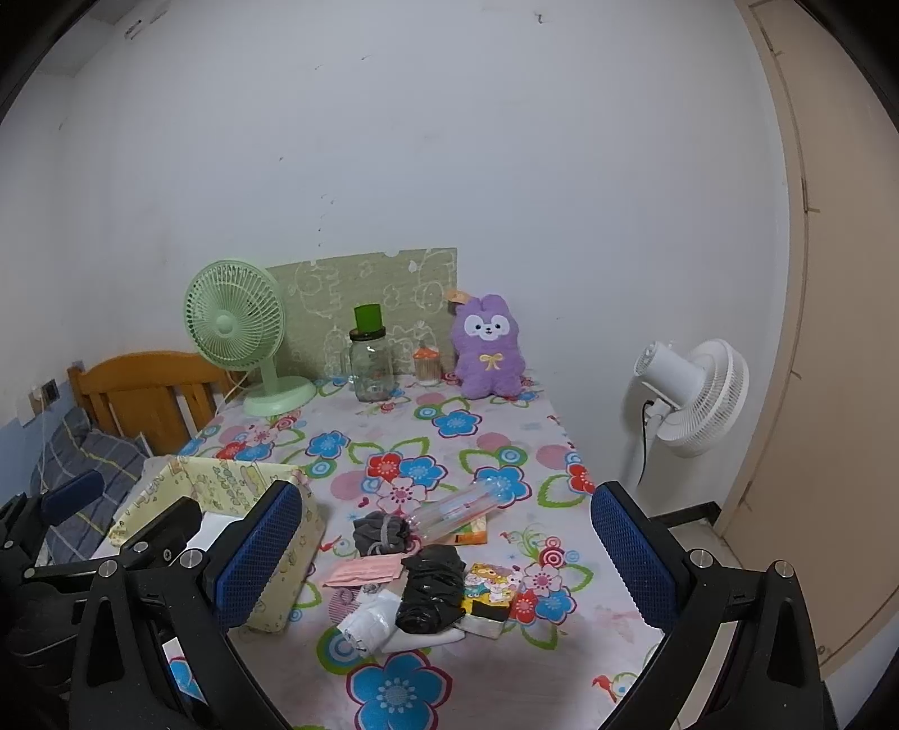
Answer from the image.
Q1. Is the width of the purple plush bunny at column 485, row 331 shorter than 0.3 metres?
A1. yep

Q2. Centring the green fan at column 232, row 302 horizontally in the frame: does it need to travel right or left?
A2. right

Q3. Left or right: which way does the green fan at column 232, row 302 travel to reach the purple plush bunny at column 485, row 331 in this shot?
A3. right

